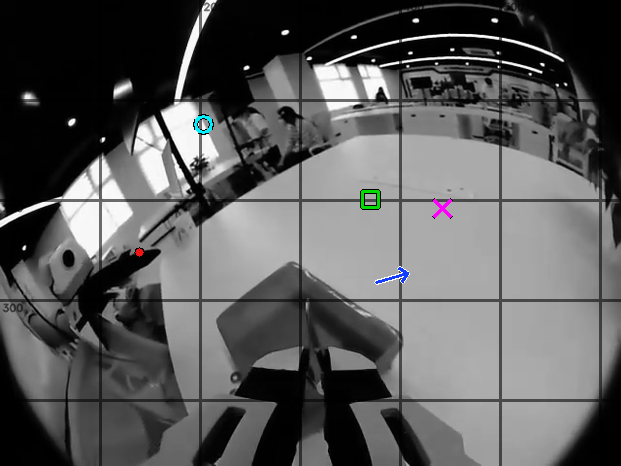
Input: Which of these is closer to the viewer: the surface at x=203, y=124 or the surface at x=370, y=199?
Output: surface at x=370, y=199
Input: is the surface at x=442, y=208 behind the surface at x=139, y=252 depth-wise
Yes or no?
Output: yes
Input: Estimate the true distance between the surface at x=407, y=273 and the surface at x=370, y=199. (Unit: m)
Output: 0.224
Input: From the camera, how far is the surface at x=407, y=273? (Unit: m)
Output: 0.246
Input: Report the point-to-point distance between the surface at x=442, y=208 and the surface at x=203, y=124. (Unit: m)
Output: 4.389
